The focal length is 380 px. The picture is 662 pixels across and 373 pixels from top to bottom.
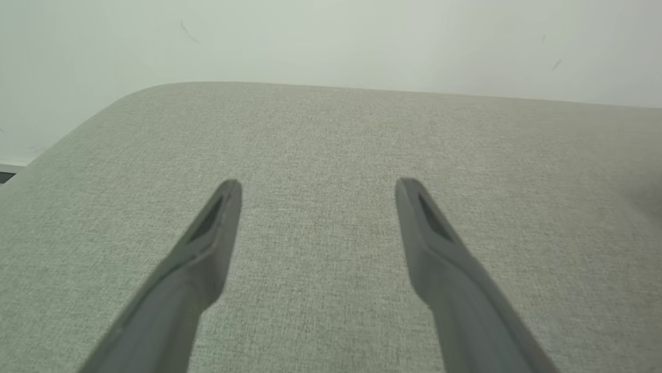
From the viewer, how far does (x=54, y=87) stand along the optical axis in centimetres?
67.9

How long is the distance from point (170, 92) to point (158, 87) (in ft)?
0.123

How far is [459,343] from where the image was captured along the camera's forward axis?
0.234 feet

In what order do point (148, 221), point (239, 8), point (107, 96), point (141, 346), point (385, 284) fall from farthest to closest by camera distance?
1. point (107, 96)
2. point (239, 8)
3. point (148, 221)
4. point (385, 284)
5. point (141, 346)

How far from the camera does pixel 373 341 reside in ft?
0.634

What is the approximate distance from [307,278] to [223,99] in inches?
10.94

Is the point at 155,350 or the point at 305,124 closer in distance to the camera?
the point at 155,350

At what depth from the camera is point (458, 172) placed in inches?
11.66

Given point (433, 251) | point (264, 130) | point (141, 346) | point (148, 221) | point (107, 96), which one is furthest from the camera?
point (107, 96)

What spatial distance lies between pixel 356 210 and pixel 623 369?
0.163 m

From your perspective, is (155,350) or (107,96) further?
(107,96)

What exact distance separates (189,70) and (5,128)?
458 millimetres

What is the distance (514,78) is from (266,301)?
572 millimetres

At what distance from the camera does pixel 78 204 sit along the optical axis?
0.889 feet

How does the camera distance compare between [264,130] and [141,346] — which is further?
[264,130]

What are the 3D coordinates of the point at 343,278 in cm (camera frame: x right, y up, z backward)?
(0.7, -5.3, -21.9)

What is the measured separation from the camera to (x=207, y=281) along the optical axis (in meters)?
0.085

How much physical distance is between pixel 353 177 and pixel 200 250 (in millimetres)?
212

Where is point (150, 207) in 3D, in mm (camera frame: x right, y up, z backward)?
(-130, -15, -265)

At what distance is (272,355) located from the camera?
0.612 feet

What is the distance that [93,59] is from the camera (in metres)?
0.643

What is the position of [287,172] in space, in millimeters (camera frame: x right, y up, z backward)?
(-34, 11, -295)

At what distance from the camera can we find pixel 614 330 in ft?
0.651
